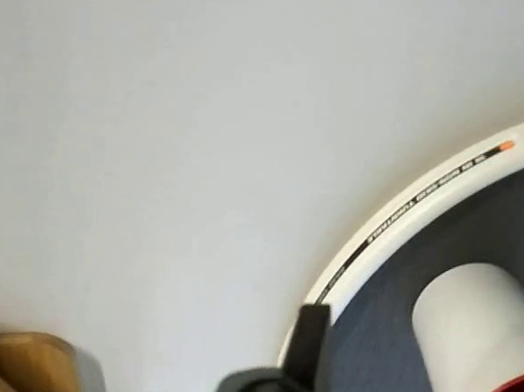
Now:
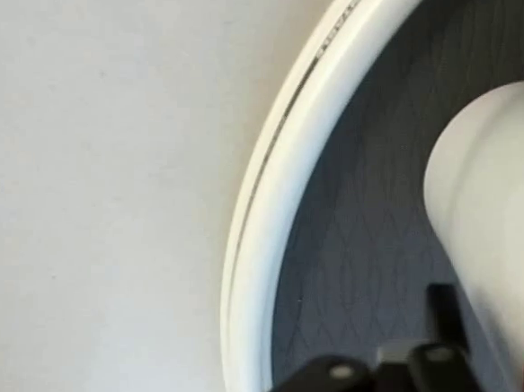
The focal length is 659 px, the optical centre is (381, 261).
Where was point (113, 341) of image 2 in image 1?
[207, 372]
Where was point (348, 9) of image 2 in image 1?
[390, 219]
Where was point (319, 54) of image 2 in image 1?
[369, 238]
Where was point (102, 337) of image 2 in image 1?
[200, 369]
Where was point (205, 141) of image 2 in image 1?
[292, 269]
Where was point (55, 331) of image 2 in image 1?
[174, 362]
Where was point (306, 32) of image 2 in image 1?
[362, 220]
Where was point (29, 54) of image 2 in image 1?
[208, 216]
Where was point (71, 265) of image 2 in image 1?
[196, 327]
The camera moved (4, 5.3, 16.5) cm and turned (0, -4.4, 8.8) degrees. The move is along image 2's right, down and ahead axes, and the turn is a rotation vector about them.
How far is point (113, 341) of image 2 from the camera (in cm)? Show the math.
Match in image 1: (207, 372)
Lens distortion: small
With the camera's turn undone = (207, 372) rotated by (0, 4.4, -8.8) degrees = (279, 391)
Shift in x = 279 - 113 = 166 px
Pixels from centre = 279 - 381 = -102 px
Depth = (focal length · move right - pixels from centre · move ahead) / shift = (659 · 4 - (-102) · 16.5) / 166 = (2636 - (-1683)) / 166 = 4319 / 166 = 26.0 cm
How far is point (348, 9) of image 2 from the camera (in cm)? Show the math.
Match in image 1: (390, 219)
Lens distortion: small
With the camera's turn undone = (390, 219) rotated by (0, 4.4, -8.8) degrees = (434, 214)
Shift in y = 214 - 9 = 205 px
Pixels from centre = 214 - 261 = -47 px
Depth = (focal length · move down - pixels from centre · move ahead) / shift = (659 · 5.3 - (-47) · 16.5) / 205 = (3492.7 - (-775.5)) / 205 = 4268.2 / 205 = 20.8 cm
